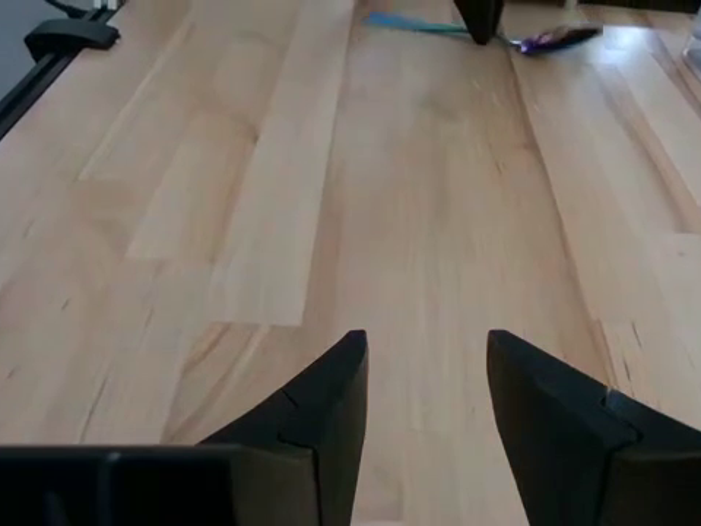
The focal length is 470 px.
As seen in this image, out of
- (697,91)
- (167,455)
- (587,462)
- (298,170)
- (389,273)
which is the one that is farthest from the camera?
(697,91)

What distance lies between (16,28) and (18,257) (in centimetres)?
24.9

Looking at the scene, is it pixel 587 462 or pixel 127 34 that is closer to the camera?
pixel 587 462

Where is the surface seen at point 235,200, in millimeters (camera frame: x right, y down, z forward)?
(-63, -34, 269)

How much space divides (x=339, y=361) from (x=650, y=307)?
208mm

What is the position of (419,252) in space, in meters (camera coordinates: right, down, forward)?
(0.037, -0.006, 0.247)

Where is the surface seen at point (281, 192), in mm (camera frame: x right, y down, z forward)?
(-39, -40, 274)

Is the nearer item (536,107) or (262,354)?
(262,354)

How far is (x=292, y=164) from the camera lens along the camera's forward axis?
290mm

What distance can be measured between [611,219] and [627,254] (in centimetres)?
2.7

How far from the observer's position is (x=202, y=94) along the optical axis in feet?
1.10

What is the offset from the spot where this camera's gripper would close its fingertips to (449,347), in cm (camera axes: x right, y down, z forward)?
(2.5, 1.9, 10.4)

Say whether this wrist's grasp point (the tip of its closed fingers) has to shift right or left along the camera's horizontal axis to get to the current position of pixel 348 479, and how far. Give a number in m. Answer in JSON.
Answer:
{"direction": "left", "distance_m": 0.020}

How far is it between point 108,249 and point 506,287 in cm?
19.9

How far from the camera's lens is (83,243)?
24.7 cm

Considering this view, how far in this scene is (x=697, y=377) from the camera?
0.20m

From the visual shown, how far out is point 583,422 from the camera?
0.208 feet

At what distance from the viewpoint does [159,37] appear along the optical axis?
38.5 centimetres

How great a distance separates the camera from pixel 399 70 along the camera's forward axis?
0.37 meters

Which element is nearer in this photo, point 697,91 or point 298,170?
point 298,170

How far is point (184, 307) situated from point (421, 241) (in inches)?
4.78

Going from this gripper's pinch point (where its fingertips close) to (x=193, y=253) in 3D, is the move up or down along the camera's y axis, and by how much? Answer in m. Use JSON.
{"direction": "up", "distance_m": 0.024}

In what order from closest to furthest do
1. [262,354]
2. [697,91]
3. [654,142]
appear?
[262,354], [654,142], [697,91]

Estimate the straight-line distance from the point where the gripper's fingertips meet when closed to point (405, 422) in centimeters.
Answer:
9.3

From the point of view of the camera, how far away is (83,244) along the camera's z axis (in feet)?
0.81

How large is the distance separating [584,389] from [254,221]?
0.692ft

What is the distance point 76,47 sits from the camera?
0.37 m
